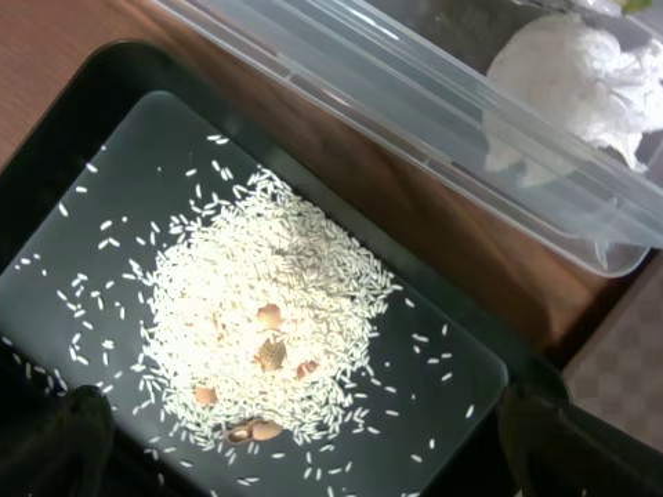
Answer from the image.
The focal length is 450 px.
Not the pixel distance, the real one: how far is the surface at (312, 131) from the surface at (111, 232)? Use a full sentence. In the real scene, the surface at (312, 131) and the surface at (111, 232) are separated by 119 millimetres, point to point.
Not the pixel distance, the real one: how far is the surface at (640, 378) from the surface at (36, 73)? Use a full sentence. In the real scene, the surface at (640, 378) and the surface at (36, 73) are separated by 364 millimetres, point to point.
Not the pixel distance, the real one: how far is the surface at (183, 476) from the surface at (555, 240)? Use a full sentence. In the real scene, the surface at (183, 476) and the surface at (555, 240) are separated by 237 millimetres, point to point.
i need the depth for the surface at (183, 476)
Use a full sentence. The camera sees the surface at (183, 476) at a depth of 236 millimetres.
